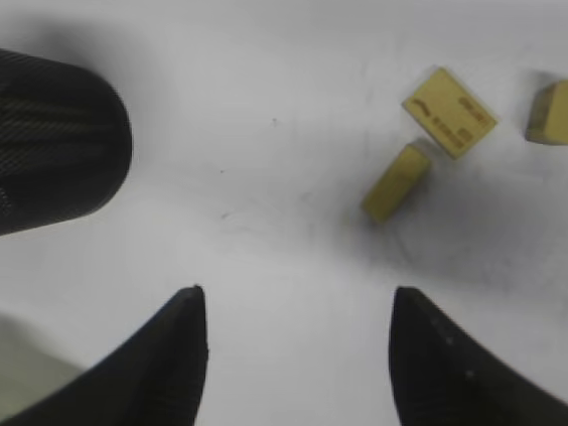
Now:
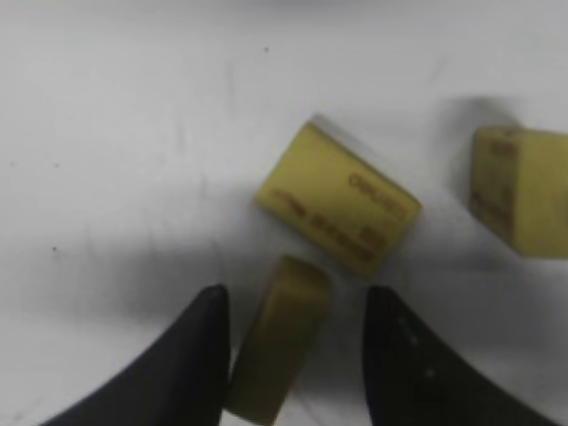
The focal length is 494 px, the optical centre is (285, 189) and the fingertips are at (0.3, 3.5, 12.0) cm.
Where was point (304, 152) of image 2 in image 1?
[435, 81]
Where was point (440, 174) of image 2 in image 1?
[512, 110]
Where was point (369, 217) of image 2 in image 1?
[466, 122]
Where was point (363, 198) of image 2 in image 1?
[464, 111]
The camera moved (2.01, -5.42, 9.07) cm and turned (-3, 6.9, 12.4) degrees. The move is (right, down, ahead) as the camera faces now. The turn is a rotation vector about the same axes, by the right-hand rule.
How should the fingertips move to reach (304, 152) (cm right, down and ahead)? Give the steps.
Same point in image 1: (435, 81)
Lens distortion: small
Corrected for the turn = (435, 81) rotated by (3, -6.9, -12.4) degrees = (345, 34)
Disparity in y = 34 - 152 = -118 px
Pixels from centre = 34 - 189 = -155 px
Depth = (focal length · move down - pixels from centre · move ahead) / disparity = (494 · (-5.42) - (-155) · 9.07) / (-118) = (-2677.48 - (-1405.85)) / (-118) = -1271.63 / (-118) = 10.8 cm
Right of the camera = (x - centre x) · depth / focal length = (304 - 285) · 10.8 / 494 = 0.4 cm
Down from the camera = (y - centre y) · depth / focal length = (152 - 189) · 10.8 / 494 = -0.8 cm
From the fingertips = (right, down, depth) - fingertips = (0.4, -0.8, 10.8) - (0.3, 3.5, 12.0) = (0.1, -4.3, -1.2) cm
Between the fingers? no
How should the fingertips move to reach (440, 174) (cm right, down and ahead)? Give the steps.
Same point in image 1: (512, 110)
Lens distortion: small
Corrected for the turn = (512, 110) rotated by (3, -6.9, -12.4) degrees = (422, 48)
Disparity in y = 48 - 174 = -126 px
Pixels from centre = 48 - 189 = -141 px
Depth = (focal length · move down - pixels from centre · move ahead) / disparity = (494 · (-5.42) - (-141) · 9.07) / (-126) = (-2677.48 - (-1278.87)) / (-126) = -1398.61 / (-126) = 11.1 cm
Right of the camera = (x - centre x) · depth / focal length = (440 - 285) · 11.1 / 494 = 3.5 cm
Down from the camera = (y - centre y) · depth / focal length = (174 - 189) · 11.1 / 494 = -0.3 cm
From the fingertips = (right, down, depth) - fingertips = (3.5, -0.3, 11.1) - (0.3, 3.5, 12.0) = (3.2, -3.8, -0.9) cm
Between the fingers? no
